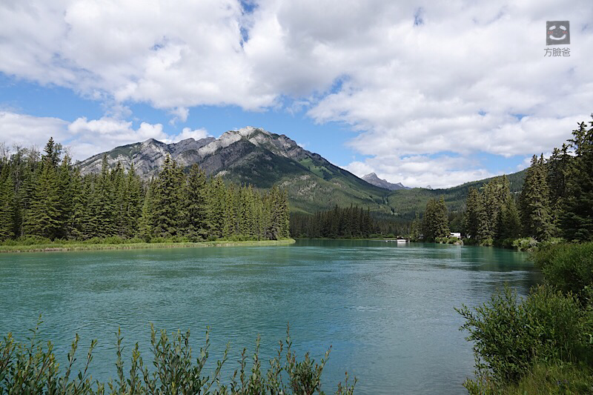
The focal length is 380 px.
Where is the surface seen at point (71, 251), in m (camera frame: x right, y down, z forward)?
(-40.91, 9.84, 68.44)

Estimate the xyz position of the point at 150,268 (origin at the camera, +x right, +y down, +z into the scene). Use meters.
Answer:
(-17.25, 8.38, 44.34)

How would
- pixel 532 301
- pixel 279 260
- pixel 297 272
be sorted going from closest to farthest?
pixel 532 301 < pixel 297 272 < pixel 279 260

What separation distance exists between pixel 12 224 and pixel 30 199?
5.80 meters

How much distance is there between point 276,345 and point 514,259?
2221 inches

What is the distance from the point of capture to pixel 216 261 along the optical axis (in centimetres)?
5441

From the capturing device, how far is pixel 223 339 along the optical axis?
17234 mm

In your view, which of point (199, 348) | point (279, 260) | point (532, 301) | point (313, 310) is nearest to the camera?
point (532, 301)

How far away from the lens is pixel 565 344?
9.85 meters

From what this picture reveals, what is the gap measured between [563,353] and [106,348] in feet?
53.8

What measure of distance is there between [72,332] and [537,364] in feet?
62.7

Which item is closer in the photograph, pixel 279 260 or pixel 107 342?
pixel 107 342

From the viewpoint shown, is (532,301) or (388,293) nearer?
(532,301)

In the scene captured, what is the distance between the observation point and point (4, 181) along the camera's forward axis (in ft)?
254

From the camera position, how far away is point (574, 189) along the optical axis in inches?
1647

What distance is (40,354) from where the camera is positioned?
6062 mm

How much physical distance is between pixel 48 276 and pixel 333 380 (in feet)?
108

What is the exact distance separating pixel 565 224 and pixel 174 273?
43464mm

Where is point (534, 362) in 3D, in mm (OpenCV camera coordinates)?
(5913, 4114, 9367)

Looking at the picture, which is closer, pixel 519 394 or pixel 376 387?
pixel 519 394

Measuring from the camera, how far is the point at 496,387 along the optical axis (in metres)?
9.11

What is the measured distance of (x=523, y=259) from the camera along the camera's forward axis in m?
59.5

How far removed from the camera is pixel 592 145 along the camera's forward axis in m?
40.9
